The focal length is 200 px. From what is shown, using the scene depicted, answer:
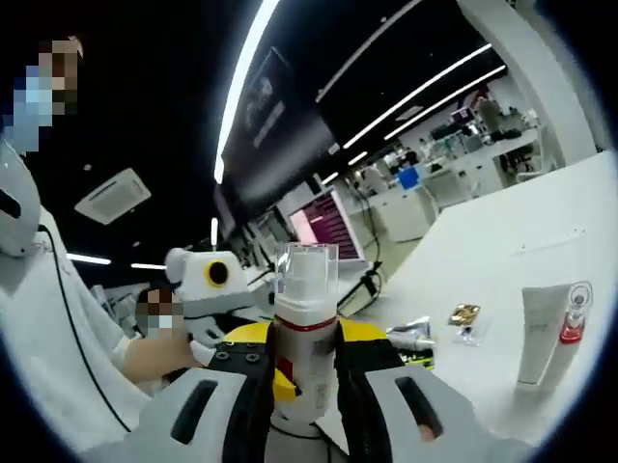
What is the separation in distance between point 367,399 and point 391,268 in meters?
2.643

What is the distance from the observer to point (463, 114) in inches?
123.26

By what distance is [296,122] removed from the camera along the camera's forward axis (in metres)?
0.446

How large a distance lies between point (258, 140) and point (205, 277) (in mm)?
536

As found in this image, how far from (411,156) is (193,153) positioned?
531.4 cm

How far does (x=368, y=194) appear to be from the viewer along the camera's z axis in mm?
4936

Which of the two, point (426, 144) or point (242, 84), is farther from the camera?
point (426, 144)

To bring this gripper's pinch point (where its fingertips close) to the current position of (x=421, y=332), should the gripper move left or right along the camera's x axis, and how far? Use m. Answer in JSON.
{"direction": "right", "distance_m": 0.246}

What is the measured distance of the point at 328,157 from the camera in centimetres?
43.4

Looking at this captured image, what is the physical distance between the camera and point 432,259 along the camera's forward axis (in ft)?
2.049

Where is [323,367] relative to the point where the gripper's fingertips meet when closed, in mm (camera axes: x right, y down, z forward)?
(-1, 20, -33)

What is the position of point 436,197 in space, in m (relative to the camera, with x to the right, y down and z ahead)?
(1.359, -0.367, 1.782)

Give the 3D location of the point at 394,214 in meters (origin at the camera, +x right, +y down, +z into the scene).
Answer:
(1.310, -0.266, 2.813)

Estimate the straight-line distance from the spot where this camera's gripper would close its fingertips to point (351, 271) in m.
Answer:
0.482

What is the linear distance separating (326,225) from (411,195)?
2.237 metres

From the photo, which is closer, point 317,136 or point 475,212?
point 317,136

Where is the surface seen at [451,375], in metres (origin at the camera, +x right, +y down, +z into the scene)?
(0.245, 0.241, 0.212)

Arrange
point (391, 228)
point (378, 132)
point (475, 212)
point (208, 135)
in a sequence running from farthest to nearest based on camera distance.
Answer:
1. point (378, 132)
2. point (391, 228)
3. point (208, 135)
4. point (475, 212)

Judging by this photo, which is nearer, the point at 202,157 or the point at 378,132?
the point at 202,157

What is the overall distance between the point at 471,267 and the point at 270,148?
0.684 meters

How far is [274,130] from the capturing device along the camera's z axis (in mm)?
516

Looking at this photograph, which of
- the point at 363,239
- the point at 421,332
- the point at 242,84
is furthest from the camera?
the point at 363,239

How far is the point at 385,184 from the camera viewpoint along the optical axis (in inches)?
181.50

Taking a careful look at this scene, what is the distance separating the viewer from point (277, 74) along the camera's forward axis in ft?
1.335

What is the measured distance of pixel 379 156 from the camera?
207.13 inches

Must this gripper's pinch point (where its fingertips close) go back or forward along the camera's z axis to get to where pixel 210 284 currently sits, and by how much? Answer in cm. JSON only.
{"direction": "forward", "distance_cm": 5.3}
